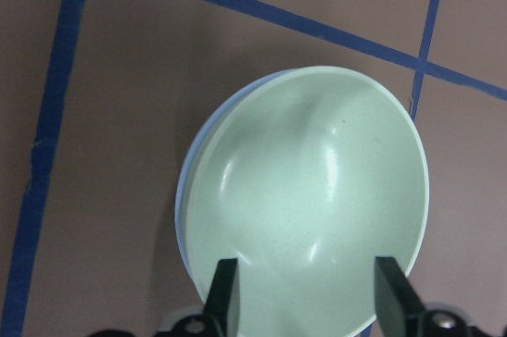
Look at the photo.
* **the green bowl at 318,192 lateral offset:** right: 1.6cm
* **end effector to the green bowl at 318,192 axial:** 11.7cm
